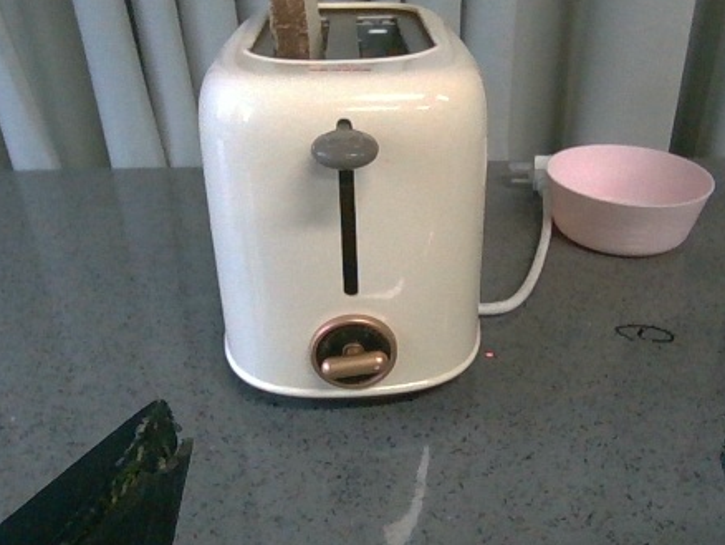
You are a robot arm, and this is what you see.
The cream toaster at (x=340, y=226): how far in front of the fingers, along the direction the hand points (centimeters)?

Approx. 16.1 cm.

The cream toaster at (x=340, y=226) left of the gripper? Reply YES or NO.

YES.

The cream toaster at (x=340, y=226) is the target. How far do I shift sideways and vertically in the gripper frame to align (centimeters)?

Left by 2.5 cm, down by 4.8 cm.

